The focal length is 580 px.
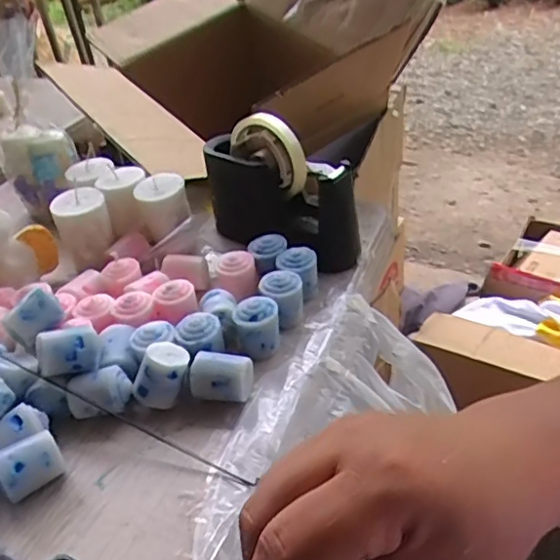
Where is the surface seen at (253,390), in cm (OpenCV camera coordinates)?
(-2.2, 9.0, 47.2)

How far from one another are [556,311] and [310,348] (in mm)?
768

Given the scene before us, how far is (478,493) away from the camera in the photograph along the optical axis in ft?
0.590

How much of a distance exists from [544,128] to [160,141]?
2.402m

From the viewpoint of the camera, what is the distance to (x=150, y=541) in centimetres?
37.8

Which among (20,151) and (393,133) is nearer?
(20,151)

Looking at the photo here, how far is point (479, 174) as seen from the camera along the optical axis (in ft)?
7.661

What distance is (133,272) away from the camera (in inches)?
22.98

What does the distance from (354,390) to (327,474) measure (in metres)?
0.340

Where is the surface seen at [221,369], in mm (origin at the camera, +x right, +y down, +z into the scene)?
(-45, 69, 448)

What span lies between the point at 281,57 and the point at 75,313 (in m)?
0.684

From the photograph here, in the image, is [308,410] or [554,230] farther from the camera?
[554,230]

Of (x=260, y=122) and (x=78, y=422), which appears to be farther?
(x=260, y=122)

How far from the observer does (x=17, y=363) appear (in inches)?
18.46

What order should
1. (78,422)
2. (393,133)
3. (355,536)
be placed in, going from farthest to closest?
(393,133), (78,422), (355,536)

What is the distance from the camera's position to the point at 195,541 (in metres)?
0.373

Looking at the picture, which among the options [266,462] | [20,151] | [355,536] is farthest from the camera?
[20,151]

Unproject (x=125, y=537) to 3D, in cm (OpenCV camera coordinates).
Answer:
(-10.1, 16.9, 38.3)

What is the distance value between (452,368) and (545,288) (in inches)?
14.59

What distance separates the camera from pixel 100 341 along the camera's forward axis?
48.6 centimetres

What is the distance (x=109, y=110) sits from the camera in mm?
763

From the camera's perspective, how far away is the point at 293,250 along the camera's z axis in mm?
547

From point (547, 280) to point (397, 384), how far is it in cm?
74.9
